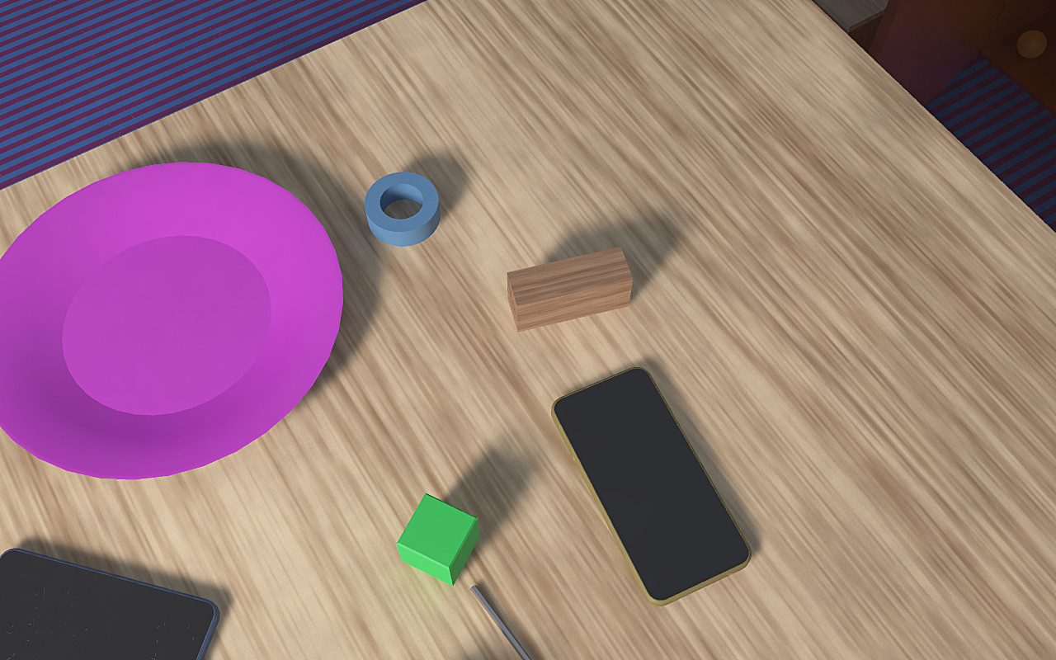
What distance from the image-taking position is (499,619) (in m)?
0.664

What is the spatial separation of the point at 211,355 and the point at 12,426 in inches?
5.23

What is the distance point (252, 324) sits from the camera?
76.5cm

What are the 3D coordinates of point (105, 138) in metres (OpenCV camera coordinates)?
(-0.646, -0.293, 1.659)

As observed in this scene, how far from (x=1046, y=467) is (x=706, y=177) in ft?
1.031

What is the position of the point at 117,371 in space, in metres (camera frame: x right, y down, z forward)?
(-0.283, 0.029, 0.747)

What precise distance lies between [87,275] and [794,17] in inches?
23.70

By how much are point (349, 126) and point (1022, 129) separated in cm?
121.7

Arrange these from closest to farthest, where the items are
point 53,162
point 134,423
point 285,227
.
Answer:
point 134,423, point 285,227, point 53,162

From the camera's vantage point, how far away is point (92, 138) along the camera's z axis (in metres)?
1.659

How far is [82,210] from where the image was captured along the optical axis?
796 mm

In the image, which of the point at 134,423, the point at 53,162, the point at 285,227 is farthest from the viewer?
the point at 53,162

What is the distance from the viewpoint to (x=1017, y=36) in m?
1.747

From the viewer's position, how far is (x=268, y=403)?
72.1 centimetres

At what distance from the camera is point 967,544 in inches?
27.18

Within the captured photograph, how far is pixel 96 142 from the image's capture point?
1.655 meters

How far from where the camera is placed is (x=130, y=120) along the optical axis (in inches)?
65.96

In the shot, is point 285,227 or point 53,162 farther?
point 53,162

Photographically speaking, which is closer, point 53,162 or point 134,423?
point 134,423

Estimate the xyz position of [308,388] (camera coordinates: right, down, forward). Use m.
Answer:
(-0.146, 0.039, 0.720)

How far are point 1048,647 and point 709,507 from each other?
218 millimetres

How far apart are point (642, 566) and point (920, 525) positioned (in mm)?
183

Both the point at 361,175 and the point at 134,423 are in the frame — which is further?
the point at 361,175
